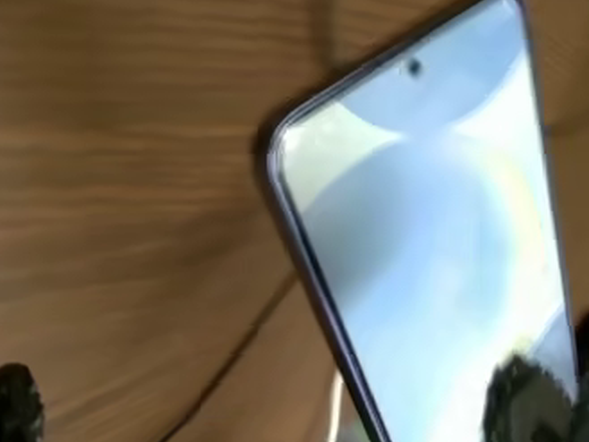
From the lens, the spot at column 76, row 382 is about 323 millimeters away.
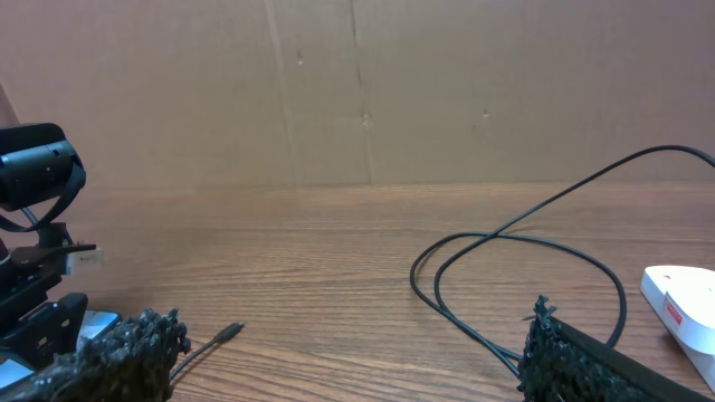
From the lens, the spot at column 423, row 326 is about 337 millimeters away.
